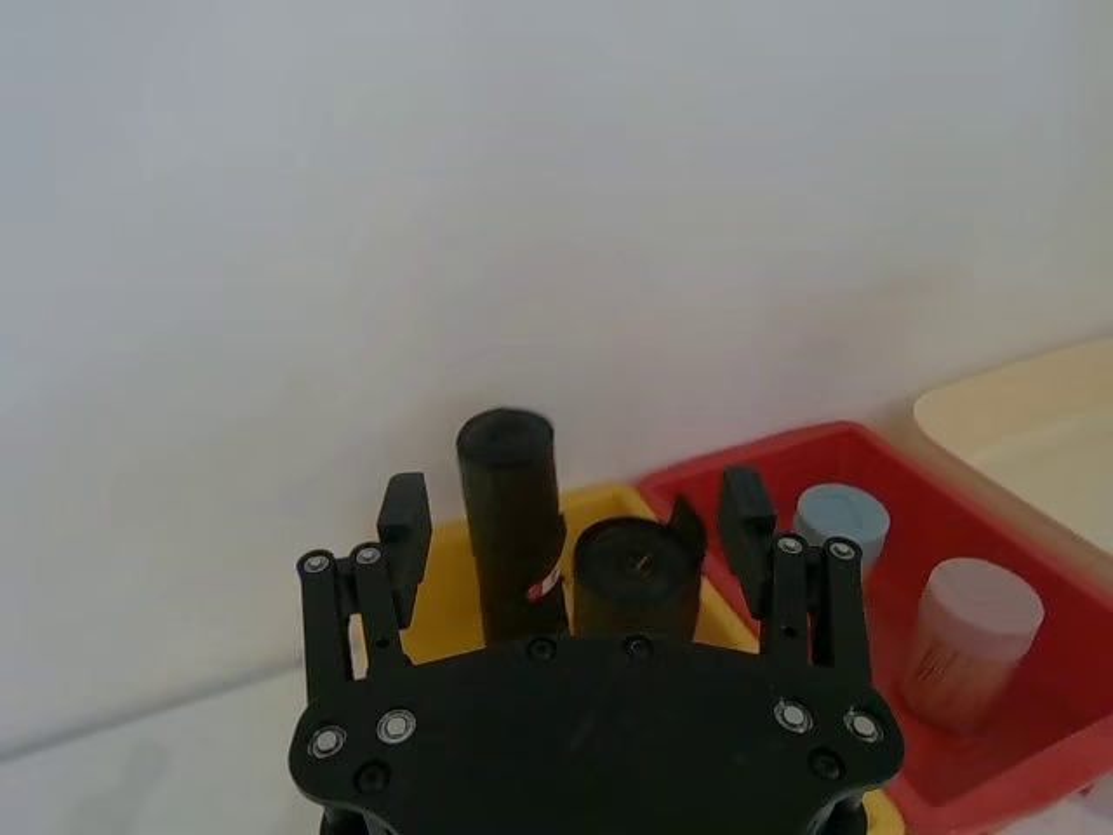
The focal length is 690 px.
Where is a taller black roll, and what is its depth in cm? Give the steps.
Location: (505, 447)
Edges: (470, 529), (560, 518)
Apparent span = sqrt((560 - 470)^2 + (529 - 518)^2) = 91 px
Real span: about 4.2 cm
Depth = focal length * real span / apparent span = 690 * 4.2 / 91 = 31.8 cm
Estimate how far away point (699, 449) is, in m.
0.456
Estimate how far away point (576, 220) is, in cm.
33.7
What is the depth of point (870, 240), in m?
0.432
